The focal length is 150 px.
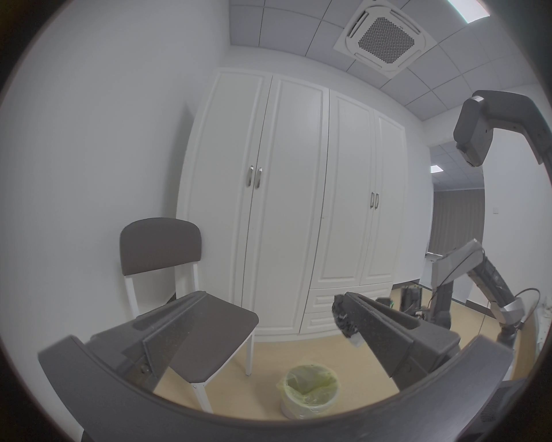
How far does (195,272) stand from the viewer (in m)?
0.691

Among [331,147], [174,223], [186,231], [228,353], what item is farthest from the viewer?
[331,147]

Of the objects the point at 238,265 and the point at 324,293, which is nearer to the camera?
the point at 238,265

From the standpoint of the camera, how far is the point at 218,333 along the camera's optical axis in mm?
431

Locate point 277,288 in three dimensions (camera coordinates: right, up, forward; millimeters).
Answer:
(12, -386, 823)

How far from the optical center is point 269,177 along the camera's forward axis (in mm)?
767

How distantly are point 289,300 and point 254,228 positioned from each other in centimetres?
49.1

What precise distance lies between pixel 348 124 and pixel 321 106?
211 mm

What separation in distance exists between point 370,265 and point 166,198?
58.74 inches

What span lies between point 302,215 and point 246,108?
690 mm

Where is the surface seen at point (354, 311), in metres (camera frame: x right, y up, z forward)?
(0.048, -0.054, 0.076)

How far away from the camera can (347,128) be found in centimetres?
82.4

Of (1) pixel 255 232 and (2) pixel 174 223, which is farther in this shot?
(1) pixel 255 232

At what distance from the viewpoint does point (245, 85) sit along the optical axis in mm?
699

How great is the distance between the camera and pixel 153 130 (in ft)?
1.947

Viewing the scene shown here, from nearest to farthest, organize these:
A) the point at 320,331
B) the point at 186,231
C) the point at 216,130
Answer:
the point at 186,231 < the point at 216,130 < the point at 320,331

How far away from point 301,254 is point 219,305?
49.9cm

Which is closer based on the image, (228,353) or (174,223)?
(228,353)

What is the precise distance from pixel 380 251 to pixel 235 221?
101.2 centimetres

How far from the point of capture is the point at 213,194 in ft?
2.378

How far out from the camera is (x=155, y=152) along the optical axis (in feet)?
2.192

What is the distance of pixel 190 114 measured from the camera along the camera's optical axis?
0.938 m

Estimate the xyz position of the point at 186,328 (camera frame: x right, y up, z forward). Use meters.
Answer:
(-0.050, -0.059, 0.065)
